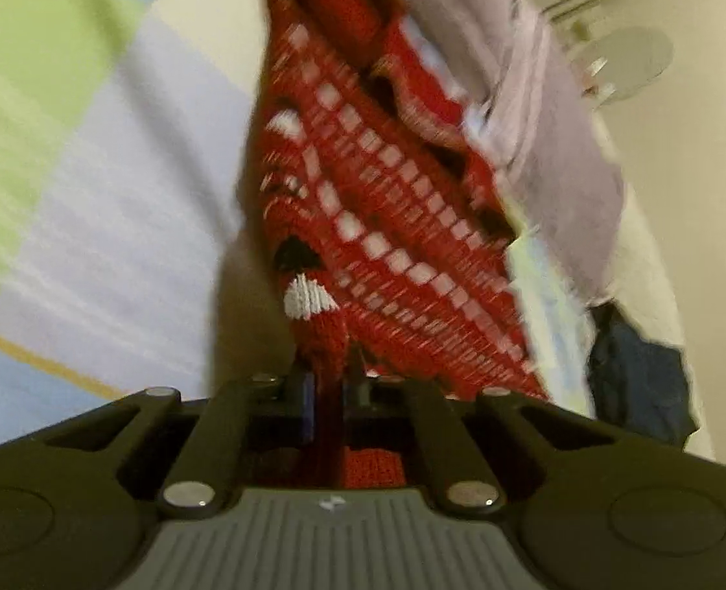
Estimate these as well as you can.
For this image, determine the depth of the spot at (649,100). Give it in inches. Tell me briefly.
About 61.5 inches.
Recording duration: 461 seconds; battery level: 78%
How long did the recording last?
The recording lasted 461 seconds.
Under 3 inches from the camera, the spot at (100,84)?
no
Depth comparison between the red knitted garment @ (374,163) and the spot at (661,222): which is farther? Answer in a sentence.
The spot at (661,222) is more distant.
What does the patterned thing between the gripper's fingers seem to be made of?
It seems to be made of knitted yarn.
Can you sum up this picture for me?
A black gripper is holding a red knitted item with white patterns above a pastel-coloured fabric surface.
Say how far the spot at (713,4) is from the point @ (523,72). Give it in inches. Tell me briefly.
About 66.9 inches, straight-line.
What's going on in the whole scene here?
A dark two-sided gripper at the bottom of the view is closed around a fold of red knitwear with rows of white patterning. Beneath it is a cloth with patches of green, pale lilac, blue and cream. Behind it are a mauve piece of fabric and a dark bundle, near a pale surface.
